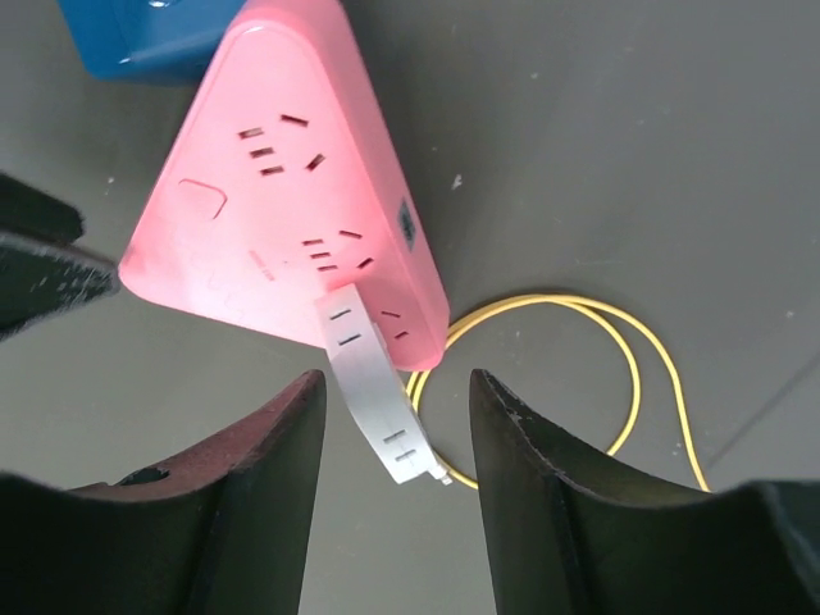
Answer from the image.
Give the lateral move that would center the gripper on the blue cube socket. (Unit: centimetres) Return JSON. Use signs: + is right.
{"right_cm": -7.6}
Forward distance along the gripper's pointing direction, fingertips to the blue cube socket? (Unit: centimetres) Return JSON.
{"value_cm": 8.1}
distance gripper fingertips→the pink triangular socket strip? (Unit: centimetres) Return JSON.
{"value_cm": 6.6}
